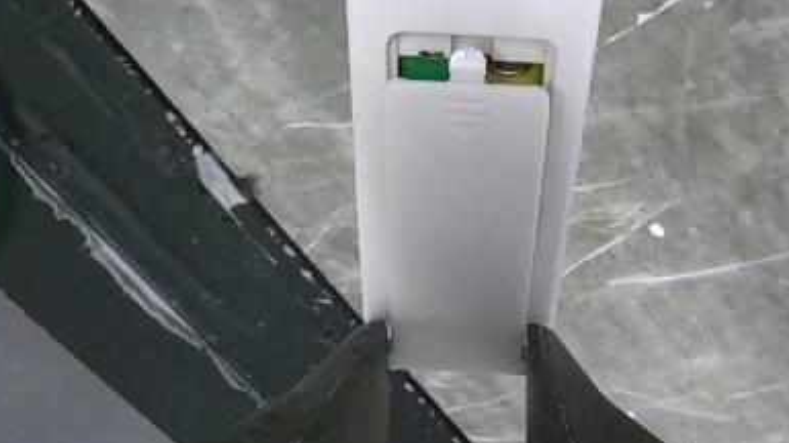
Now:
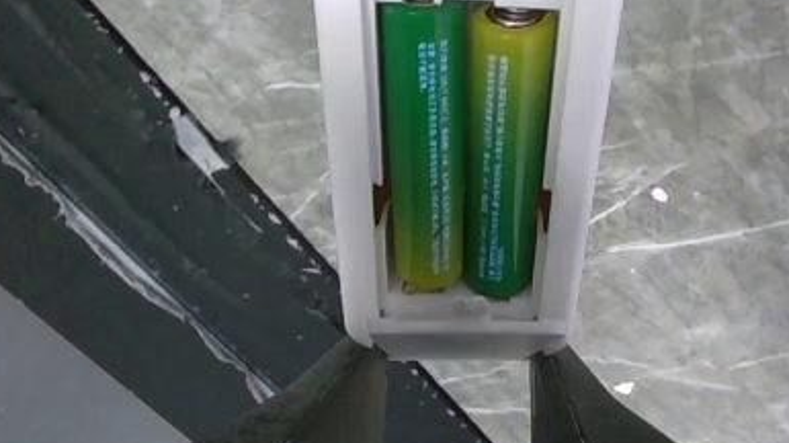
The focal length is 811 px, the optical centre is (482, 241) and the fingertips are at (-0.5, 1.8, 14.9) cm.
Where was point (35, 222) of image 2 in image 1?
[62, 253]
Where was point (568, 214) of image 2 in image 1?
[552, 235]
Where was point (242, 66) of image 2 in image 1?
[262, 107]
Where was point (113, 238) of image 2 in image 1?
[135, 269]
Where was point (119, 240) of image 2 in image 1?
[141, 271]
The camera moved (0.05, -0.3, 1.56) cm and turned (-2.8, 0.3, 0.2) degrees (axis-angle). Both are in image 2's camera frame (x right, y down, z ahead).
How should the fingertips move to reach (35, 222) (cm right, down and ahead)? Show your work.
Match in image 1: (62, 253)
Lens distortion: small
Corrected for the turn = (62, 253) rotated by (2.8, -0.3, -0.2) degrees = (56, 215)
Disparity in x = 56 - 35 = 21 px
Pixels from centre = 56 - 482 = -426 px
Depth = (focal length · move right - pixels from centre · move ahead) / disparity = (811 · 0.05 - (-426) · 1.56) / 21 = (40.55 - (-664.56)) / 21 = 705.11 / 21 = 33.6 cm
Right of the camera ≈ -18.7 cm
Down from the camera ≈ -0.8 cm
From the fingertips = (right, down, depth) - fingertips = (-18.7, -0.8, 33.6) - (-0.5, 1.8, 14.9) = (-18.2, -2.6, 18.7) cm
Between the fingers? no
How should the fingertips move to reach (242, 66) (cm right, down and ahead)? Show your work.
Match in image 1: (262, 107)
Lens distortion: small
Corrected for the turn = (262, 107) rotated by (2.8, -0.3, -0.2) degrees = (255, 66)
Disparity in x = 255 - 242 = 13 px
Pixels from centre = 255 - 482 = -227 px
Depth = (focal length · move right - pixels from centre · move ahead) / disparity = (811 · 0.05 - (-227) · 1.56) / 13 = (40.55 - (-354.12)) / 13 = 394.67 / 13 = 30.4 cm
Right of the camera = (x - centre x) · depth / focal length = (242 - 482) · 30.4 / 811 = -9.0 cm
Down from the camera = (y - centre y) · depth / focal length = (66 - 241) · 30.4 / 811 = -6.6 cm
From the fingertips = (right, down, depth) - fingertips = (-9.0, -6.6, 30.4) - (-0.5, 1.8, 14.9) = (-8.5, -8.4, 15.5) cm
Between the fingers? no
